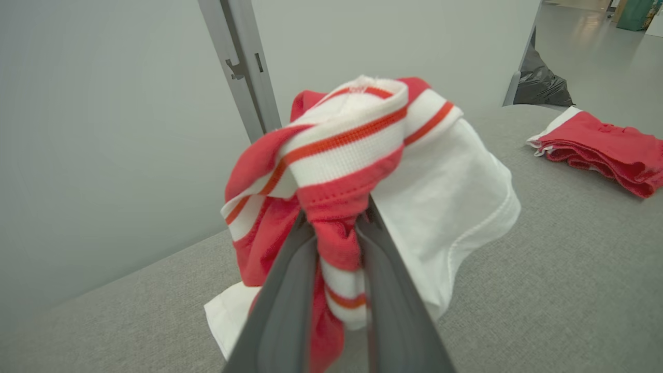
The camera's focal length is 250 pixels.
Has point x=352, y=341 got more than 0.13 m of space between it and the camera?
yes
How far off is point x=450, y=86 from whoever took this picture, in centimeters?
80.1 cm
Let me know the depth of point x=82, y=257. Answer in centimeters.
49.2 cm
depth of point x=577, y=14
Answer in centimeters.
259.2 cm
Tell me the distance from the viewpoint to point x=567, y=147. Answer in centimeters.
32.8 cm
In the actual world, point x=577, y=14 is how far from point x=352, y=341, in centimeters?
408.4 cm
